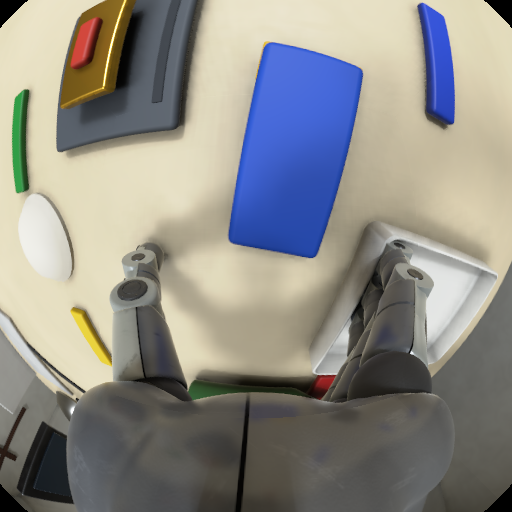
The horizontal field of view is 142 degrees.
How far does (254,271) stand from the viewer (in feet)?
0.555

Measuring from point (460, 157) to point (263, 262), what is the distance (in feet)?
0.702

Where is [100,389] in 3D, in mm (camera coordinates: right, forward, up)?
(-38, 32, -32)

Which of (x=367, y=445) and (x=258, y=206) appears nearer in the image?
(x=367, y=445)

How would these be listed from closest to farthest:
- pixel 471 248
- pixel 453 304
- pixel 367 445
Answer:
pixel 367 445, pixel 471 248, pixel 453 304

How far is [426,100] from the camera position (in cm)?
8.9

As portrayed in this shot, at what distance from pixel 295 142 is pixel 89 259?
0.223m

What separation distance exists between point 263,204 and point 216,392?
0.244 metres

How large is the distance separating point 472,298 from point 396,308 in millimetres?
264

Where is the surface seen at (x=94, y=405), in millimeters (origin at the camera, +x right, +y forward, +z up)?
(-35, 27, -33)

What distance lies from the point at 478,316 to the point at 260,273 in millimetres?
411

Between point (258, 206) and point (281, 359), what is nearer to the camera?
point (258, 206)

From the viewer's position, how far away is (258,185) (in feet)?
0.361

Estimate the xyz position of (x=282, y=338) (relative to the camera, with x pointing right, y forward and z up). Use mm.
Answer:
(28, 208, -88)

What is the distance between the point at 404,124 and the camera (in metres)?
0.105

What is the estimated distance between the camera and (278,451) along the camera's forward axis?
0.73 inches

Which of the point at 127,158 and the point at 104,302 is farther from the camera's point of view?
the point at 104,302

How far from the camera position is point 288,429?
0.023 m

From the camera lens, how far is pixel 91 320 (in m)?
0.221

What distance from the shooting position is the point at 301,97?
8.5 cm

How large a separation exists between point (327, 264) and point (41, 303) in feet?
1.522

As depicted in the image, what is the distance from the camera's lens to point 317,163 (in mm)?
102

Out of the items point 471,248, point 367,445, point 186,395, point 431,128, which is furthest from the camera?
point 471,248
